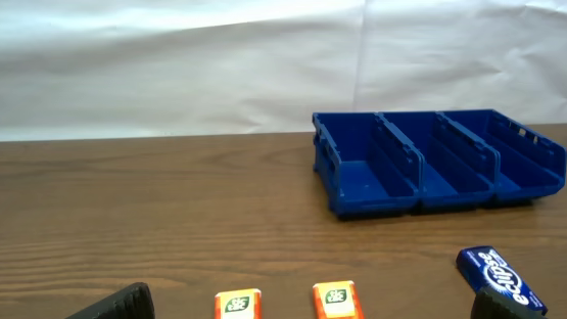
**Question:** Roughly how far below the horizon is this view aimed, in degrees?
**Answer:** About 28 degrees

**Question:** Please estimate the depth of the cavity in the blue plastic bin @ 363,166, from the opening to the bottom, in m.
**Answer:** About 0.077 m

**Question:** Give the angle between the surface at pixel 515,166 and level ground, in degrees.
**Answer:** About 90 degrees

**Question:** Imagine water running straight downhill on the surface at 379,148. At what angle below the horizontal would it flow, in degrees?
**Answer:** About 86 degrees

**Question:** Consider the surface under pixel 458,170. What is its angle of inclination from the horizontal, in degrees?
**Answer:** About 89 degrees

